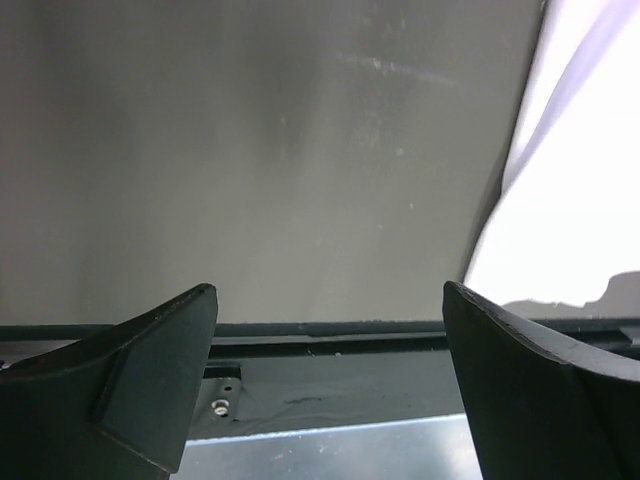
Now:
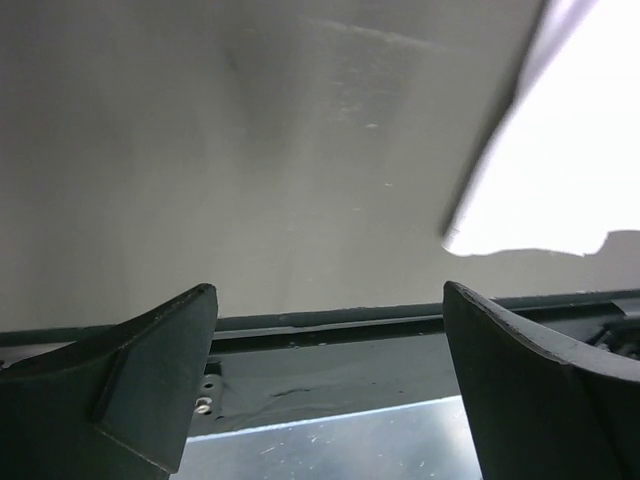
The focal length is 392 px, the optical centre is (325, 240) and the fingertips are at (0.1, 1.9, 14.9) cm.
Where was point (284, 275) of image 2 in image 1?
[307, 286]
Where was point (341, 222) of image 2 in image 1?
[364, 239]
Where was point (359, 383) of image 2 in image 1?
[370, 395]
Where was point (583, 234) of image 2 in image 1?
[587, 280]
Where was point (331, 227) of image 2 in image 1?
[354, 244]
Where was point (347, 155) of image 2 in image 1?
[370, 177]
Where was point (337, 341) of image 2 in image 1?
[352, 352]
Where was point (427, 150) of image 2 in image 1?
[444, 177]
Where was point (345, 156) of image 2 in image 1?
[368, 178]
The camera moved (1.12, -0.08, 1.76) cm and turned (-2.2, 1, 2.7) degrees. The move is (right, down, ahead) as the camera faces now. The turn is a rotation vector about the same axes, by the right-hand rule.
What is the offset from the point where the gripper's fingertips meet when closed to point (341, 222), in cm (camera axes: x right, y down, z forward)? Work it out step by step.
Match in image 1: (364, 239)
Lens distortion: small
Corrected for the turn = (364, 239) rotated by (2.2, -1, -2.7) degrees = (357, 222)
Shift in x = 357 - 341 = 16 px
Pixels from centre = 357 - 325 = 32 px
Depth = (focal length * move right - pixels from centre * move ahead) / shift = (392 * 1.12 - 32 * 1.76) / 16 = (439.04 - 56.32) / 16 = 382.72 / 16 = 23.9 cm
Right of the camera = (x - centre x) * depth / focal length = (341 - 325) * 23.9 / 392 = 1.0 cm
Down from the camera = (y - centre y) * depth / focal length = (222 - 240) * 23.9 / 392 = -1.1 cm
Offset = (right, down, depth) - fingertips = (1.0, -1.1, 23.9) - (0.1, 1.9, 14.9) = (0.9, -3.0, 9.0) cm
Between the fingers? no
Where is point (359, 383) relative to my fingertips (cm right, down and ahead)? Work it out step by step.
Match in image 1: (370, 395)
Lens distortion: small
Corrected for the turn = (370, 395) rotated by (2.2, -1, -2.7) degrees = (369, 375)
Shift in x = 369 - 359 = 10 px
Pixels from centre = 369 - 325 = 44 px
Depth = (focal length * move right - pixels from centre * move ahead) / shift = (392 * 1.12 - 44 * 1.76) / 10 = (439.04 - 77.44) / 10 = 361.6 / 10 = 36.2 cm
Right of the camera = (x - centre x) * depth / focal length = (359 - 325) * 36.2 / 392 = 3.1 cm
Down from the camera = (y - centre y) * depth / focal length = (383 - 240) * 36.2 / 392 = 13.2 cm
Offset = (right, down, depth) - fingertips = (3.1, 13.2, 36.2) - (0.1, 1.9, 14.9) = (3.0, 11.3, 21.3) cm
Between the fingers? no
